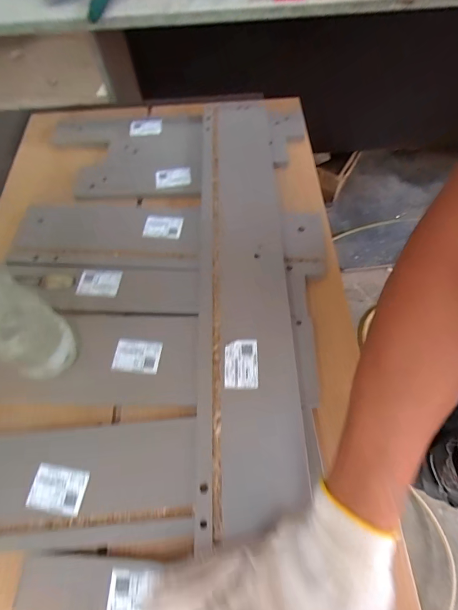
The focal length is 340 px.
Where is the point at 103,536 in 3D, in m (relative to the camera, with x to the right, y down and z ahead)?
(-0.132, 0.242, 0.359)

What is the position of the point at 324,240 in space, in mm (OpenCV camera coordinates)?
(147, -99, 532)

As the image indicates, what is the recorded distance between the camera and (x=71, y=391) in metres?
0.418

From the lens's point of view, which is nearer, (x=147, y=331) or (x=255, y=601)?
(x=255, y=601)

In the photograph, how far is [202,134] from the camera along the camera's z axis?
0.639 meters

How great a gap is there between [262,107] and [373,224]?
821mm

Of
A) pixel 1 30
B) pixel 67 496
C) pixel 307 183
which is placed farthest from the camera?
pixel 1 30

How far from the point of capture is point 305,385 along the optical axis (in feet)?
1.423

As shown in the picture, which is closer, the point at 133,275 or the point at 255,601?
the point at 255,601

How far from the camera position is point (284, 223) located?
0.540 meters

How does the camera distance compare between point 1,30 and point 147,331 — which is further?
point 1,30

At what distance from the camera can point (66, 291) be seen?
0.496m

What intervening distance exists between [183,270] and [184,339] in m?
0.110

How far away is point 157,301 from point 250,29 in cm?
56.9

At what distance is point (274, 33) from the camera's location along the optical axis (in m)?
0.644

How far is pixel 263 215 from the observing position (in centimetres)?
55.3

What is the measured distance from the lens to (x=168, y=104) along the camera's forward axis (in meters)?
0.735

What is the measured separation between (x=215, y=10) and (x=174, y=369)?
2.122 feet

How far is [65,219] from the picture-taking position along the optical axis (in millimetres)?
562

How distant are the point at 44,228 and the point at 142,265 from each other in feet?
0.601

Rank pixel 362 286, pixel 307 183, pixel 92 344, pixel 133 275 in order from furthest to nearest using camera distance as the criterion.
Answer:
pixel 362 286, pixel 307 183, pixel 133 275, pixel 92 344

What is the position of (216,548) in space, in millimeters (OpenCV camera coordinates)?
(-12, 233, 330)

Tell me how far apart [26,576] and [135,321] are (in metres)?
0.291
